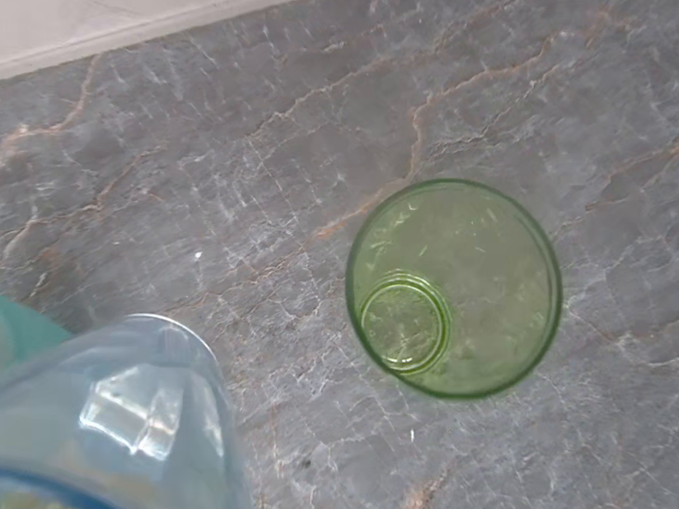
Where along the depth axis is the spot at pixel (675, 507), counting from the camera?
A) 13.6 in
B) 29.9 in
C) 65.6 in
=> A
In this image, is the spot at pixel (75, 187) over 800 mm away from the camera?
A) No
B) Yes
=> A
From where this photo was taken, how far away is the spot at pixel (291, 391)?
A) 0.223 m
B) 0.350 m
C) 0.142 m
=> B
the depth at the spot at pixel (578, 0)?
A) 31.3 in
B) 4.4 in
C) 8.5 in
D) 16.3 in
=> D
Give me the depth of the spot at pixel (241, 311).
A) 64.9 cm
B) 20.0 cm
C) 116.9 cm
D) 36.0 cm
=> D
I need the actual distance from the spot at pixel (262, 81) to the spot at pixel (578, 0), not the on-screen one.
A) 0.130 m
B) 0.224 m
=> B
